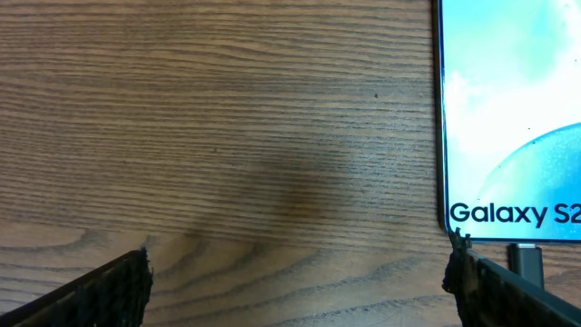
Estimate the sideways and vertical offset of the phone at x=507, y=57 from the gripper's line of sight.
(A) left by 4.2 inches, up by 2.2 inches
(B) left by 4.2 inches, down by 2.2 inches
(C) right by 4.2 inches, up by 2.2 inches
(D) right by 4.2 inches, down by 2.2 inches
C
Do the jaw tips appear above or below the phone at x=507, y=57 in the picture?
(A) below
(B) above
A
